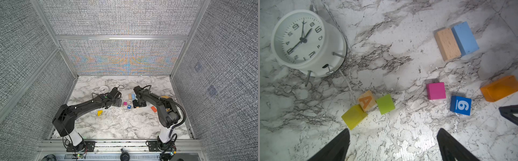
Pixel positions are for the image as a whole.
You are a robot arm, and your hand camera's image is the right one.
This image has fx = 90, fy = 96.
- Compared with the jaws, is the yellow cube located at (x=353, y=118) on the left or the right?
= left
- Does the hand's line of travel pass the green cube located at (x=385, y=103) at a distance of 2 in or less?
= yes
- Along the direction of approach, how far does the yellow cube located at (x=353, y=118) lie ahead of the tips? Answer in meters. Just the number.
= 0.058
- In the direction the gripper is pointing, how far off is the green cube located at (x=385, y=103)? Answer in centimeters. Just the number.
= 8.0
